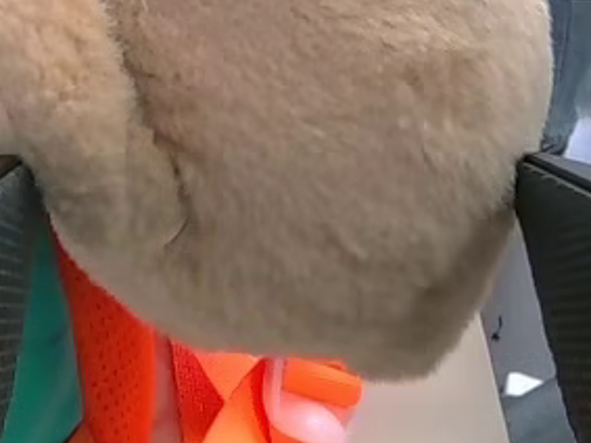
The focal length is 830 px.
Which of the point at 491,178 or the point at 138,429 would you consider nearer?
the point at 491,178

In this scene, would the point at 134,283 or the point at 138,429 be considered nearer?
the point at 134,283

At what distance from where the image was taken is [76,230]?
0.319ft

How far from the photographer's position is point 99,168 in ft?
0.305

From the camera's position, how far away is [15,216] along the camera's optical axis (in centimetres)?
8.8

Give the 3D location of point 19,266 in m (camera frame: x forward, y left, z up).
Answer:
(0.090, 0.031, -0.005)

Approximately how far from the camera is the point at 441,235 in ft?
0.336

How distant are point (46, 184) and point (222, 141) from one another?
0.069 feet

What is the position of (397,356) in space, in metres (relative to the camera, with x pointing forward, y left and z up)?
(0.110, -0.013, -0.017)

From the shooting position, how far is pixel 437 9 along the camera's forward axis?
98 millimetres

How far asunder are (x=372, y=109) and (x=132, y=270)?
0.035 meters

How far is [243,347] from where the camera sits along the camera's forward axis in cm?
10.7

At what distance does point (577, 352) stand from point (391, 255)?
0.075ft

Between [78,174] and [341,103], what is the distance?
0.104ft

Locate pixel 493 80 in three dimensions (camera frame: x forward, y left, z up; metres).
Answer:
(0.099, -0.024, 0.017)

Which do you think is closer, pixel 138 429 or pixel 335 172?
pixel 335 172

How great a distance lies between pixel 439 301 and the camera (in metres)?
0.107

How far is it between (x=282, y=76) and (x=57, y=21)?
0.089 feet

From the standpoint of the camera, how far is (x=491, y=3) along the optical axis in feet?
0.328

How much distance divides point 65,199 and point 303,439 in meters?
0.177

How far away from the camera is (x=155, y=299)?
0.339ft
